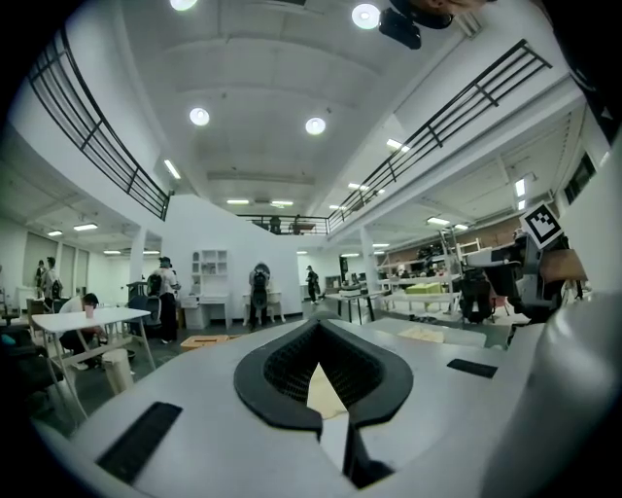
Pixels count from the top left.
(1) the depth at the point at (231, 300), in meters? No need to be exact.
Solution: About 3.3 m
(2) Work out how far the point at (410, 205) is from the camera's viewpoint. In meters, please. No need to be exact.
Solution: About 3.0 m
(3) Taking the point at (413, 163) as the reference, how far behind it is the point at (262, 137) in depth, in meters? No need to be exact.
Solution: About 1.9 m
(4) How far away from the viewer does the point at (351, 173) sit, in meters? No need to be exact.
Solution: About 6.4 m
(5) Which is the more faraway one, the point at (330, 277) or the point at (361, 197)?
Solution: The point at (330, 277)
(6) So how far is the point at (410, 205) from the point at (351, 173), in meters? No need to be exact.
Solution: About 4.2 m
